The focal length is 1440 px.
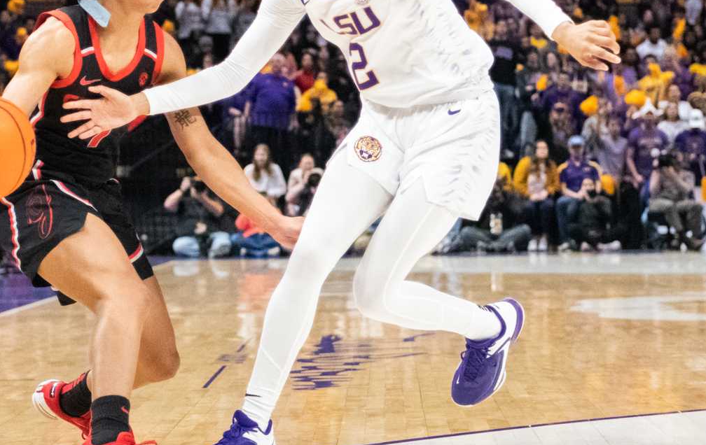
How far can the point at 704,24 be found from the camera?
69.2 feet

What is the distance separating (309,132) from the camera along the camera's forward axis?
17.9 m

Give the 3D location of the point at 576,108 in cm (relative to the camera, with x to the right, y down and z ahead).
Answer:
(286, -146, 1856)

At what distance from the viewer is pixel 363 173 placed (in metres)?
4.71

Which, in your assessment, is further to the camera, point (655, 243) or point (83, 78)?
point (655, 243)

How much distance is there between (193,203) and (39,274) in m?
13.1

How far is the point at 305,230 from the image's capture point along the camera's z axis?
15.2ft

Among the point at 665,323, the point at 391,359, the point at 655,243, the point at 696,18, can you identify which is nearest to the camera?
the point at 391,359

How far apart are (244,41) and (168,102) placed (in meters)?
0.40

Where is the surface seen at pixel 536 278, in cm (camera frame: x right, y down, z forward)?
(164, 50, 1309)

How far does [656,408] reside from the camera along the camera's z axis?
579 cm

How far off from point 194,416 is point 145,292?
122 centimetres

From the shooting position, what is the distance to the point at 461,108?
4766 millimetres

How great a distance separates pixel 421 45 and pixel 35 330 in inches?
205

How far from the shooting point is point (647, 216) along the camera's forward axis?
17551 millimetres

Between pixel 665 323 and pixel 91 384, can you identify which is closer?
pixel 91 384

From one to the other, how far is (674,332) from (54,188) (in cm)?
492

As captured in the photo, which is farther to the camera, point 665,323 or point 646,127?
point 646,127

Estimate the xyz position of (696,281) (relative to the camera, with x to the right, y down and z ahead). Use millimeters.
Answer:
(2929, 496, 12573)

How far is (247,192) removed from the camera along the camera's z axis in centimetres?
470

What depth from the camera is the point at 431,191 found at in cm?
462

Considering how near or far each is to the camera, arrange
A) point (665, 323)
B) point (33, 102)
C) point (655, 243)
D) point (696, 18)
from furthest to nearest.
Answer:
point (696, 18)
point (655, 243)
point (665, 323)
point (33, 102)

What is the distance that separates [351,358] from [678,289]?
500 cm
